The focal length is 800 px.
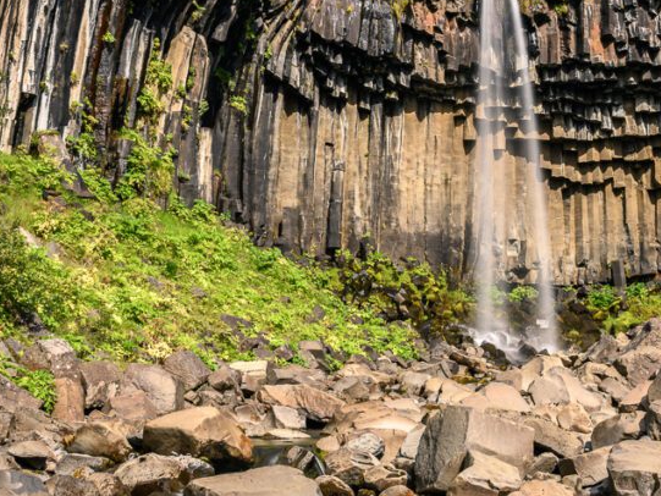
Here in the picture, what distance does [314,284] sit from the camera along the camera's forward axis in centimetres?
2604

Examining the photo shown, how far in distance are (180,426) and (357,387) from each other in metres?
6.00

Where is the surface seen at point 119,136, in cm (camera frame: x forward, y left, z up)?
(2282, 581, 311)

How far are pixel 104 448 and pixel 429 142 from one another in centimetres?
2383

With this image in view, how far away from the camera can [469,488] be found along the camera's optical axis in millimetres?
7829

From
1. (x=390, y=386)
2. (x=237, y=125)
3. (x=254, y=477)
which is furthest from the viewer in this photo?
(x=237, y=125)

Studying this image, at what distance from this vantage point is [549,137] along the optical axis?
108ft

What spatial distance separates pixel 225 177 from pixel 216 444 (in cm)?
1626

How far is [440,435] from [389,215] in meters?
21.8

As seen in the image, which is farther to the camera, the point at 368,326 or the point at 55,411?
the point at 368,326

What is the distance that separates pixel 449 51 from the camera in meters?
30.7

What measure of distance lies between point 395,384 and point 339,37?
47.4ft

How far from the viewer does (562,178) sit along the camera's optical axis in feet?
110

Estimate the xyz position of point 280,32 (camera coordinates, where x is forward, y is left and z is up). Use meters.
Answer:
(26.99, 1.65, 7.24)

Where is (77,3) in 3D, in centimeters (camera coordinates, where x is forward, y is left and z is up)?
(2158, 658, 643)

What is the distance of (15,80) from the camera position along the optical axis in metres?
20.2

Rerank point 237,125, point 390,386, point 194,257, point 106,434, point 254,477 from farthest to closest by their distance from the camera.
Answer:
point 237,125 > point 194,257 > point 390,386 > point 106,434 > point 254,477

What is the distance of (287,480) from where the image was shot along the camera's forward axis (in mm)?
8592

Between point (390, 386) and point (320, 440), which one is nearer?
point (320, 440)

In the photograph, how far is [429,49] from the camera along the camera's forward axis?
30547 millimetres

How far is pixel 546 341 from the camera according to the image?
29.9 meters

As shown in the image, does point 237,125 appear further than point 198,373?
Yes

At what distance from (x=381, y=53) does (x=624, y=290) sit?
45.3 feet
